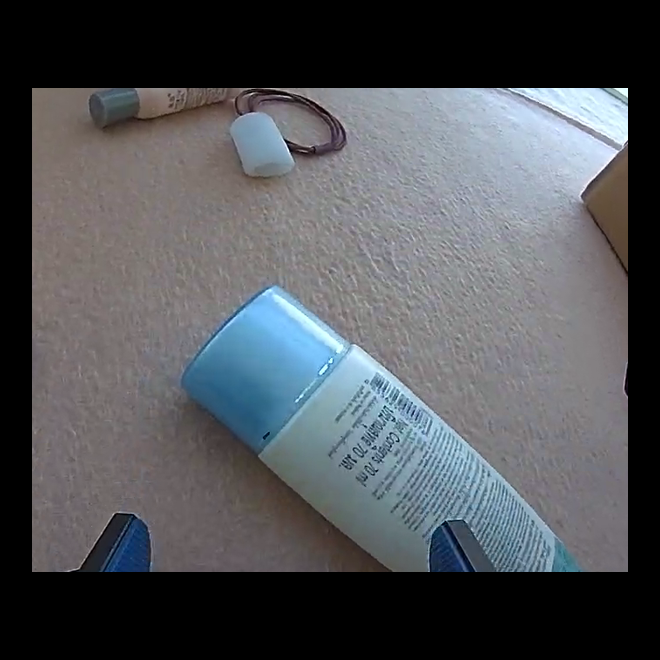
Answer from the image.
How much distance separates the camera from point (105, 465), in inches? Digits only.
5.1
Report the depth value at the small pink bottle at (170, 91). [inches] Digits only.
8.1
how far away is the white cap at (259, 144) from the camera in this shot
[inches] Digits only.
8.4
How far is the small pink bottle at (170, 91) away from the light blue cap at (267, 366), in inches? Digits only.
5.6
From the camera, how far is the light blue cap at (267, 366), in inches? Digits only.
5.3
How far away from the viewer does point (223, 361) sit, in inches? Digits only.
5.3
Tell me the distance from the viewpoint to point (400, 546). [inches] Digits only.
5.1
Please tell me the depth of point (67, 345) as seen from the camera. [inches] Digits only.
5.7
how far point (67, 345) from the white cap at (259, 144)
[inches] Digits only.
4.6
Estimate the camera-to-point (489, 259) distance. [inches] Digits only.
9.9
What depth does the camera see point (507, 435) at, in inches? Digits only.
7.7
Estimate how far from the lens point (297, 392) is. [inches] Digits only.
5.3
